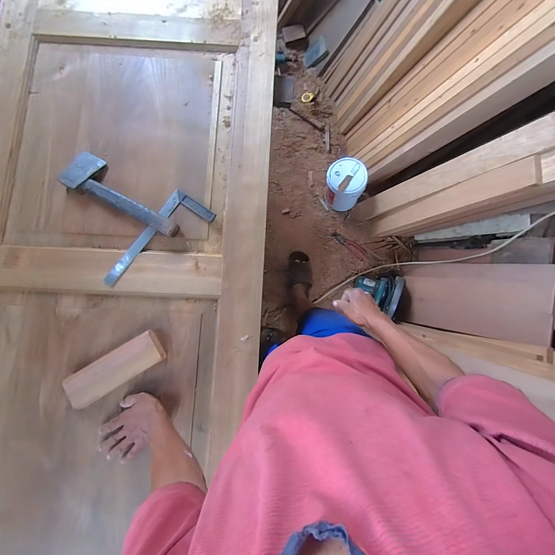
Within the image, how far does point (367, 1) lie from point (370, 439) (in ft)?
5.510

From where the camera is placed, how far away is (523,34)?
708mm

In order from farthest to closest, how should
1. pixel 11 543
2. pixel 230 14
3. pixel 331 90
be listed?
pixel 331 90 > pixel 230 14 > pixel 11 543

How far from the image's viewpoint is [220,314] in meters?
0.675

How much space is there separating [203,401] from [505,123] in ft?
4.831

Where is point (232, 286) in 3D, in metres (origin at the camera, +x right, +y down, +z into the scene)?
(-0.113, 0.024, 0.682)

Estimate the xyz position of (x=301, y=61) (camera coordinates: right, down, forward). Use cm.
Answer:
(12.9, -117.4, 146.9)

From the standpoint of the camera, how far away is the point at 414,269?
1341 millimetres

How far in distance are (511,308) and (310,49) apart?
155.1 cm

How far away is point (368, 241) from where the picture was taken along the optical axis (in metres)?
1.394

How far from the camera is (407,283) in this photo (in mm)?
1344

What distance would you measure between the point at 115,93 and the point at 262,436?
0.938 meters

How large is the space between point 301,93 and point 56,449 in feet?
5.790

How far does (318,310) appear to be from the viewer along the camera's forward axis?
92.7 centimetres

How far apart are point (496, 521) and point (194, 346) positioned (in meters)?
0.620

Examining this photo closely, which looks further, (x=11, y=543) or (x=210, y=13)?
(x=210, y=13)

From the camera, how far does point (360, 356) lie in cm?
46.2

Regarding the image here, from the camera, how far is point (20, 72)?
2.504 feet

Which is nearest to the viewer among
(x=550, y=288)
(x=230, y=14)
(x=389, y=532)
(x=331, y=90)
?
(x=389, y=532)

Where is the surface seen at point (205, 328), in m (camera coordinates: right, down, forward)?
(-0.182, 0.130, 0.686)

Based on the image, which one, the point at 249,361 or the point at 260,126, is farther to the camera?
the point at 260,126

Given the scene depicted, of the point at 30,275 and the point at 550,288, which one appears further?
the point at 550,288

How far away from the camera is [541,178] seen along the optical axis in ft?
2.554
